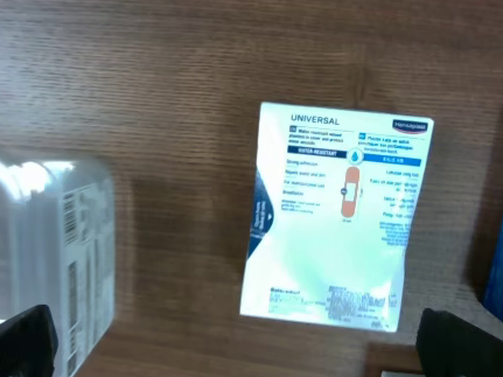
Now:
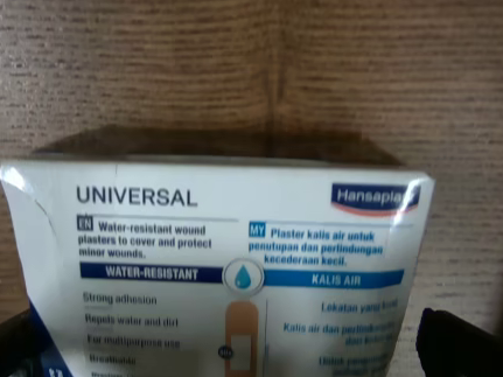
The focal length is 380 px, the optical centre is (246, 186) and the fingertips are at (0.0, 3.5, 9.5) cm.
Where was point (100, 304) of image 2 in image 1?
[293, 164]
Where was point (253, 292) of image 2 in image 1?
[358, 163]
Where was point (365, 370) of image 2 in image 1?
[404, 205]
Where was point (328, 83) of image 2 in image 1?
[385, 93]
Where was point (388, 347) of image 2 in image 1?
[414, 196]
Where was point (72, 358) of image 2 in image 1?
[274, 192]
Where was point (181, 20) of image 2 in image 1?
[318, 60]
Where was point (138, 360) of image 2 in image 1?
[304, 193]
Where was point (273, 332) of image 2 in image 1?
[365, 182]
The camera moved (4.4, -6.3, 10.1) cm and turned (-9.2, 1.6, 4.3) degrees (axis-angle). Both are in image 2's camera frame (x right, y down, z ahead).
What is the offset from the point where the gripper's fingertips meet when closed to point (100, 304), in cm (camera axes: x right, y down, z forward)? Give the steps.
In image 1: (293, 164)
Lens distortion: small
With the camera's turn undone = (293, 164) rotated by (9.2, -1.6, -4.3) degrees = (279, 99)
Disparity in y = 99 - 304 = -205 px
Pixels from centre = 99 - 186 = -87 px
Depth = (focal length × move down - pixels from centre × move ahead) / disparity = (380 × (-6.3) - (-87) × 10.1) / (-205) = (-2394 - (-878.7)) / (-205) = -1515.3 / (-205) = 7.4 cm
Right of the camera = (x - centre x) × depth / focal length = (100 - 246) × 7.4 / 380 = -2.8 cm
Down from the camera = (y - centre y) × depth / focal length = (304 - 186) × 7.4 / 380 = 2.3 cm
From the fingertips = (right, down, depth) - fingertips = (-2.8, 2.3, 7.4) - (0.0, 3.5, 9.5) = (-2.8, -1.2, -2.1) cm
Would closing now pinch that exact spot? no
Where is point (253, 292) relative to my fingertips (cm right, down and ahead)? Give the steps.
In image 1: (358, 163)
Lens distortion: small
With the camera's turn undone = (358, 163) rotated by (9.2, -1.6, -4.3) degrees = (345, 93)
Disparity in y = 93 - 292 = -199 px
Pixels from centre = 93 - 186 = -93 px
Depth = (focal length × move down - pixels from centre × move ahead) / disparity = (380 × (-6.3) - (-93) × 10.1) / (-199) = (-2394 - (-939.3)) / (-199) = -1454.7 / (-199) = 7.3 cm
Right of the camera = (x - centre x) × depth / focal length = (253 - 246) × 7.3 / 380 = 0.1 cm
Down from the camera = (y - centre y) × depth / focal length = (292 - 186) × 7.3 / 380 = 2.0 cm
From the fingertips = (right, down, depth) - fingertips = (0.1, 2.0, 7.3) - (0.0, 3.5, 9.5) = (0.1, -1.5, -2.2) cm
Would closing now pinch that exact spot? no
